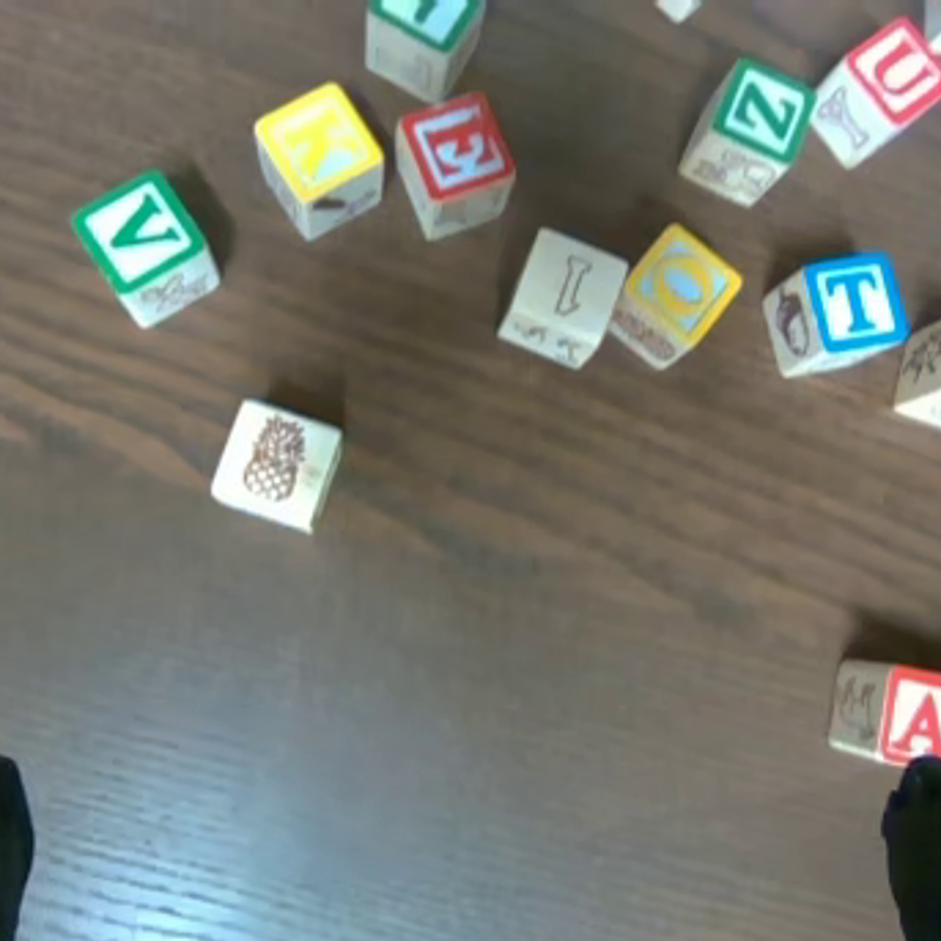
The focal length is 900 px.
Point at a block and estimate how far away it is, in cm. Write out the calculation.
Pixel: (135, 229)
Endpoints: (113, 192), (184, 306)
Apparent size = sqrt((184 - 113)^2 + (306 - 192)^2) = 134 px
Physical size ≈ 3.8 cm
Distance from the camera = focal length * physical size / apparent size = 900 * 3.8 / 134 = 25.5 cm
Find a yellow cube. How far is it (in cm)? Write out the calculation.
Pixel: (679, 292)
Endpoints: (632, 346), (709, 253)
Apparent size = sqrt((709 - 632)^2 + (346 - 253)^2) = 121 px
Physical size ≈ 3.7 cm
Distance from the camera = focal length * physical size / apparent size = 900 * 3.7 / 121 = 27.5 cm
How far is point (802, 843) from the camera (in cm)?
29.2
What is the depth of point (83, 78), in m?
0.30
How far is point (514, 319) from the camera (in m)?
0.28
